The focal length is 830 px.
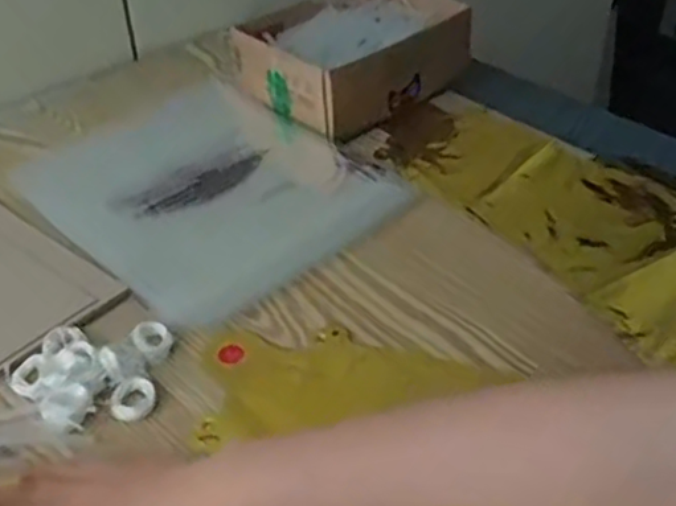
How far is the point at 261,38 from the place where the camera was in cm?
72.3

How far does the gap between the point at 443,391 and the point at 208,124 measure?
0.337 meters

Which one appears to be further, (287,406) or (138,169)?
(138,169)

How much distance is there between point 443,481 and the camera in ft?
1.104

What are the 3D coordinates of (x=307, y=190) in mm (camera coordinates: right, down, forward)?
(-24, -48, 646)

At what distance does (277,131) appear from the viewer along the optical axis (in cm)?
70.2

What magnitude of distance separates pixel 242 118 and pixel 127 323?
24.0 cm

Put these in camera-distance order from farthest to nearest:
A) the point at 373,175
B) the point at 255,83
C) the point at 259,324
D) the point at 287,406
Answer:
the point at 255,83 > the point at 373,175 > the point at 259,324 > the point at 287,406

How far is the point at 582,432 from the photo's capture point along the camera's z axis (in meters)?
0.309

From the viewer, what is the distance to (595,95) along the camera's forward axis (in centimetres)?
136.1

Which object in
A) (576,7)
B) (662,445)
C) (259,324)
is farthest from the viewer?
(576,7)

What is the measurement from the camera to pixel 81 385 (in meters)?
0.473

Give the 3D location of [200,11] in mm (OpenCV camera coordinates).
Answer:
(-220, -388, 1337)

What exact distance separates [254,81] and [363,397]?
14.28 inches

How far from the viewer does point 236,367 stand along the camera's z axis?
0.509m

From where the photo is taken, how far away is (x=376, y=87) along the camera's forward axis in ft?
2.377

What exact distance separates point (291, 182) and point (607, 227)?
0.248m

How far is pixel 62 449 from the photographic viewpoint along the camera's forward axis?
0.459 meters

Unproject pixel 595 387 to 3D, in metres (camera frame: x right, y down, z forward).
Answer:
(0.099, 0.052, 0.312)

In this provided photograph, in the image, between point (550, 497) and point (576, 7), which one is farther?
point (576, 7)

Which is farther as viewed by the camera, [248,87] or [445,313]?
[248,87]

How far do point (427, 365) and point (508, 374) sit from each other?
5.0cm

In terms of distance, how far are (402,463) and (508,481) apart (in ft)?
0.146
